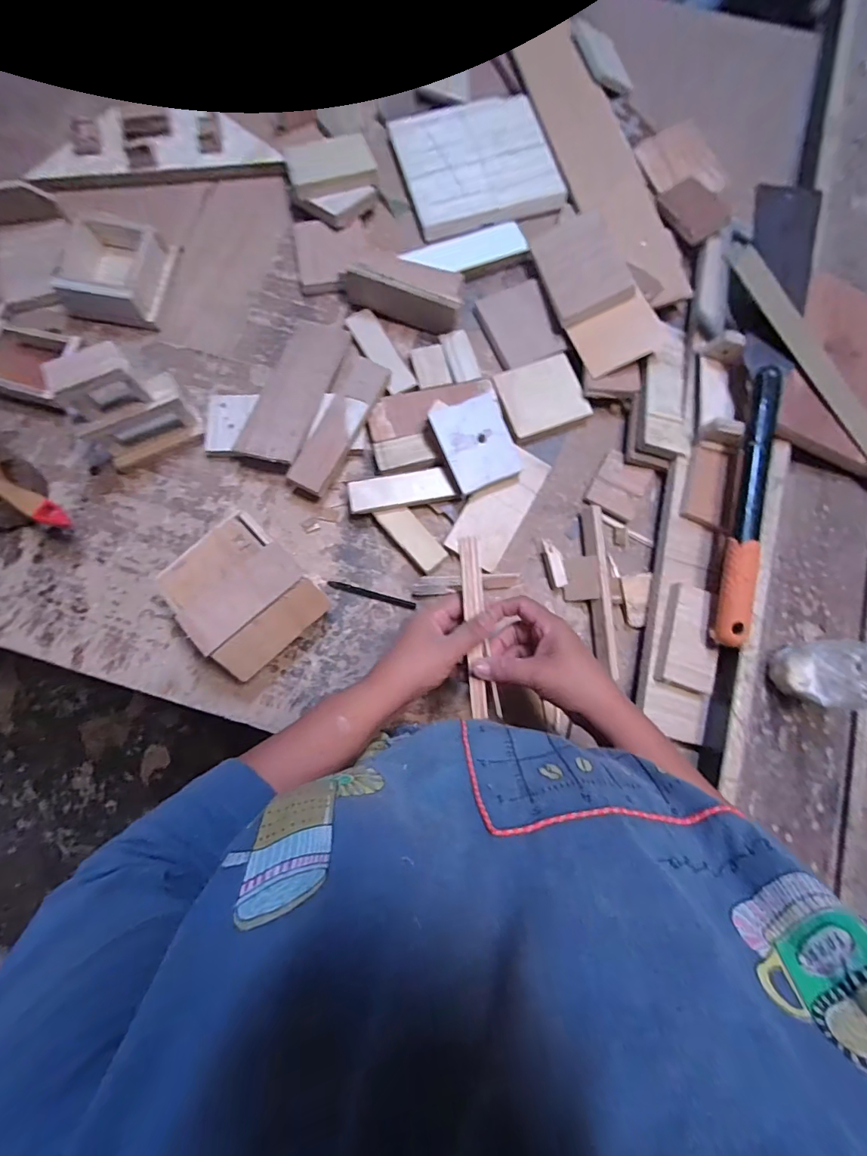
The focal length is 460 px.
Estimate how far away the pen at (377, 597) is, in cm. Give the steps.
Edges: (326, 583), (416, 607)
Physical size parallel to the image plane ≈ 10.8 cm
Size in pixels = √((416 − 326)² + (607 − 583)²) = 93 px
Distance from the camera = focal length × physical size ÷ size in pixels = 460 × 10.8 ÷ 93 = 53.4 cm
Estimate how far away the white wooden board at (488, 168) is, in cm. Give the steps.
Edges: (403, 182), (549, 147)
Physical size parallel to the image plane ≈ 20.9 cm
Size in pixels = √((549 − 403)² + (182 − 147)²) = 150 px
Distance from the camera = focal length × physical size ÷ size in pixels = 460 × 20.9 ÷ 150 = 64.1 cm
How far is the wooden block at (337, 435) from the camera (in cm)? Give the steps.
Edges: (372, 363), (302, 494)
Physical size parallel to the image plane ≈ 17.9 cm
Size in pixels = √((372 − 302)² + (494 − 363)²) = 149 px
Distance from the camera = focal length × physical size ÷ size in pixels = 460 × 17.9 ÷ 149 = 55.3 cm
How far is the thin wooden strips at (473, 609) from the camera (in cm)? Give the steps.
Edges: (462, 539), (487, 718)
Physical size parallel to the image plane ≈ 16.2 cm
Size in pixels = √((487 − 462)² + (718 − 539)²) = 181 px
Distance from the camera = focal length × physical size ÷ size in pixels = 460 × 16.2 ÷ 181 = 41.2 cm
